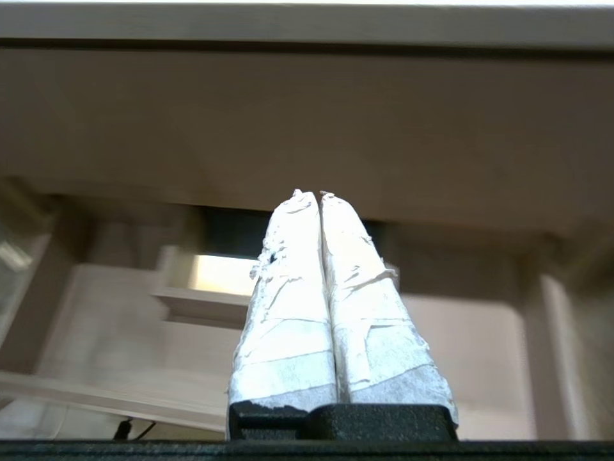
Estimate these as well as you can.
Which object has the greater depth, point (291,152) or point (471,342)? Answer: Point (471,342).
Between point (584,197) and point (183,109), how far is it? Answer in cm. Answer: Approximately 54.3 centimetres.
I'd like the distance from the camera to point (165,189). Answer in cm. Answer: Approximately 66.7 centimetres.
